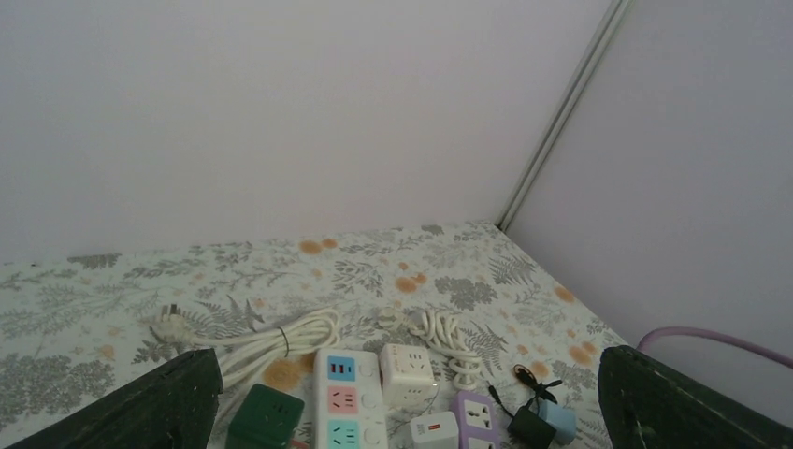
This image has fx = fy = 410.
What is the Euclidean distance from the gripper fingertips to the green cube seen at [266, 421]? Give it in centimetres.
35.2
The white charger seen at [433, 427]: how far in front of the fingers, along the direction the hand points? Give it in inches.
9.1
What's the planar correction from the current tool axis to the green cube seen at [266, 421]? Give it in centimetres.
13.1 left, 26.2 down
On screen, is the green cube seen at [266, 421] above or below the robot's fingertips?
below
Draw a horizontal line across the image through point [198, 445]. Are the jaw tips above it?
yes
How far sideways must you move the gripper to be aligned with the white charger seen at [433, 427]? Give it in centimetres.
3.3 right
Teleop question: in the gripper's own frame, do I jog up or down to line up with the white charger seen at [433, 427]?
down
